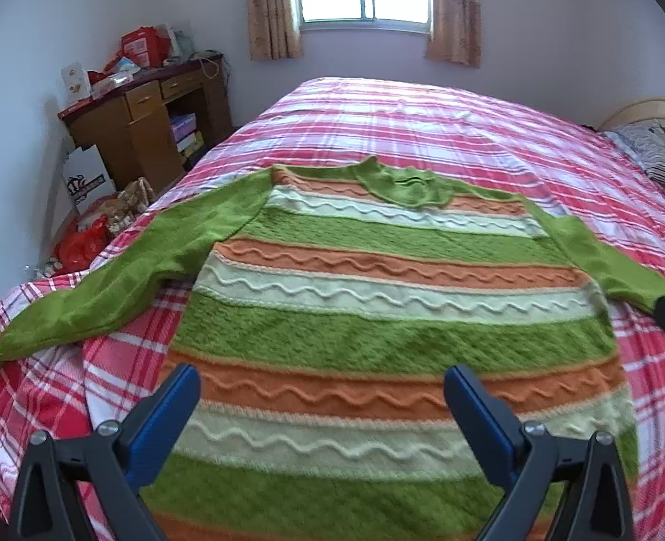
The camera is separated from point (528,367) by 18 cm.
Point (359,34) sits 157 cm from the camera.
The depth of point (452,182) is 38 cm.
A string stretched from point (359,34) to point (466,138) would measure 173 cm.
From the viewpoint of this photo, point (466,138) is 54 cm away.
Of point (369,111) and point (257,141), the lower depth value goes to point (257,141).
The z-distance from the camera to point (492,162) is 46 cm.
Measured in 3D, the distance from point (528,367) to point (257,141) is 54 cm.
